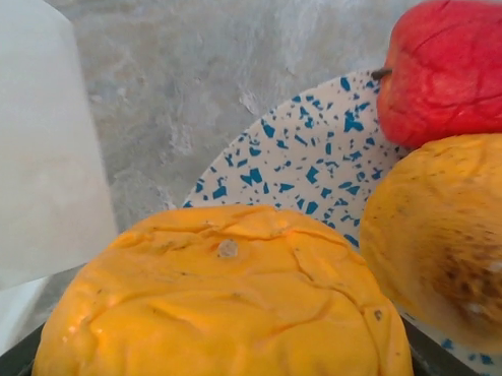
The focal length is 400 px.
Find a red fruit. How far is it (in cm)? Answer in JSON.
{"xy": [462, 55], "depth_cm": 13.0}
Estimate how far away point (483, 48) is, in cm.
12.8
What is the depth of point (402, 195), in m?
0.124
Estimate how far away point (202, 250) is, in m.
0.080
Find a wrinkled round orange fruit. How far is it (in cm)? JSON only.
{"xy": [230, 309], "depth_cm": 6.5}
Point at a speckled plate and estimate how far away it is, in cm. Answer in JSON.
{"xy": [313, 157], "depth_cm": 18.4}
